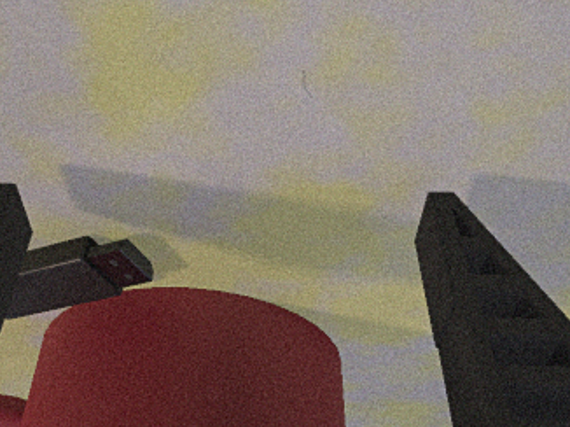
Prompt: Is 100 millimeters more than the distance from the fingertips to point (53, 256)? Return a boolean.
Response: True

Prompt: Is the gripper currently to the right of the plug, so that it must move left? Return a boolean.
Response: True

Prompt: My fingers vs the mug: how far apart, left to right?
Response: For the mug: 9 millimeters to the left.

